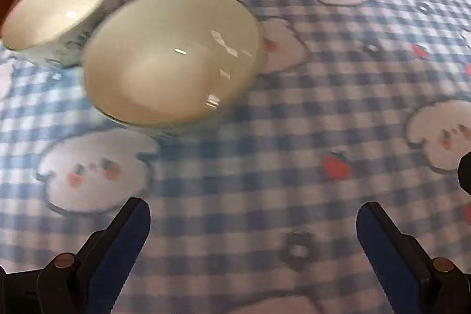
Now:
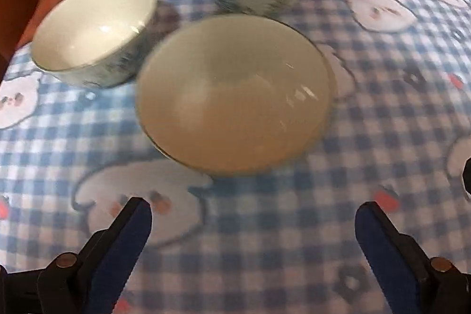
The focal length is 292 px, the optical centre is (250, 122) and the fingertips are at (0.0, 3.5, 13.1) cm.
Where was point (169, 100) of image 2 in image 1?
[114, 70]
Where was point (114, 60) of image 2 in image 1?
[72, 38]
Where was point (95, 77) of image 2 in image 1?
[55, 54]
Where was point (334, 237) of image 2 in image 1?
[279, 203]
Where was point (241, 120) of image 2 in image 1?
[183, 86]
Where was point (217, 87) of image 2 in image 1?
[158, 56]
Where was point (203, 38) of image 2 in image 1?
[147, 11]
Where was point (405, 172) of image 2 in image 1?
[358, 138]
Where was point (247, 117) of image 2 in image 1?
[188, 83]
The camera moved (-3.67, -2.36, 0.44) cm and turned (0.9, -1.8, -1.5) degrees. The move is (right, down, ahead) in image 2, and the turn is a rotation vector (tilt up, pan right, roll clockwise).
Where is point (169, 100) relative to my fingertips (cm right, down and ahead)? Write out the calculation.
Same point in image 1: (114, 70)
Lens distortion: too large to triangulate
Estimated depth ≈ 19.9 cm
Right of the camera ≈ -5.7 cm
Down from the camera ≈ -1.5 cm
From the fingertips = (right, down, depth) - fingertips = (-5.7, -1.5, 19.9) - (0.0, 3.5, 13.1) = (-5.7, -5.0, 6.8) cm
Would closing now pinch that exact spot? no
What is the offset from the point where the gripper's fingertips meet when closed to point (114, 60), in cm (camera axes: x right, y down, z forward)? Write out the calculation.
Same point in image 1: (72, 38)
Lens distortion: too large to triangulate
Estimated depth ≈ 20.7 cm
Right of the camera ≈ -10.7 cm
Down from the camera ≈ -4.8 cm
From the fingertips = (right, down, depth) - fingertips = (-10.7, -4.8, 20.7) - (0.0, 3.5, 13.1) = (-10.7, -8.3, 7.6) cm
Would closing now pinch that exact spot? no
